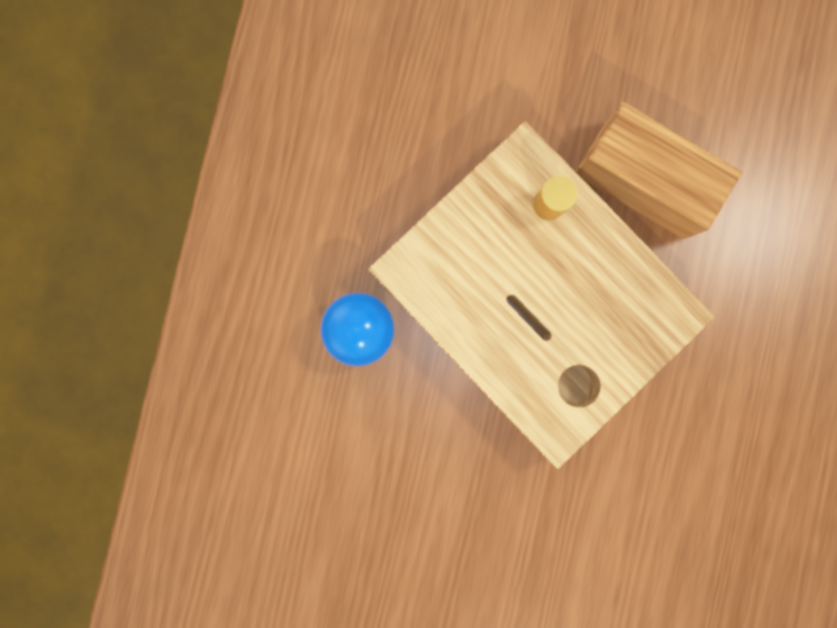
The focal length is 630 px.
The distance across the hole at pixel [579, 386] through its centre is 2.5 cm.
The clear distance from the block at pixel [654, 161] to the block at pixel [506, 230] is 0.9 cm.
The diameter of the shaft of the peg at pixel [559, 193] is 1.9 cm.
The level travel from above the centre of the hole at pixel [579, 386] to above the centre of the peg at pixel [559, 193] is 10.5 cm.
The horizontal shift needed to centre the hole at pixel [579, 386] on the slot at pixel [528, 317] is 4.8 cm.
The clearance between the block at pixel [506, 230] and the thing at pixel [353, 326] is 0.7 cm.
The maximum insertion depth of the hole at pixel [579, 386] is 2.1 cm.
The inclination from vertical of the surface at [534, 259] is 90°.
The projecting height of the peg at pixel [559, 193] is 2.7 cm.
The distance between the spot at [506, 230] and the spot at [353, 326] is 10.3 cm.
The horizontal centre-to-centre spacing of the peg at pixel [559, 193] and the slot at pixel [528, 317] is 6.6 cm.
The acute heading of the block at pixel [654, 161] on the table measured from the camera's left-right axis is 31°.
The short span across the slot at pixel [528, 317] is 0.6 cm.
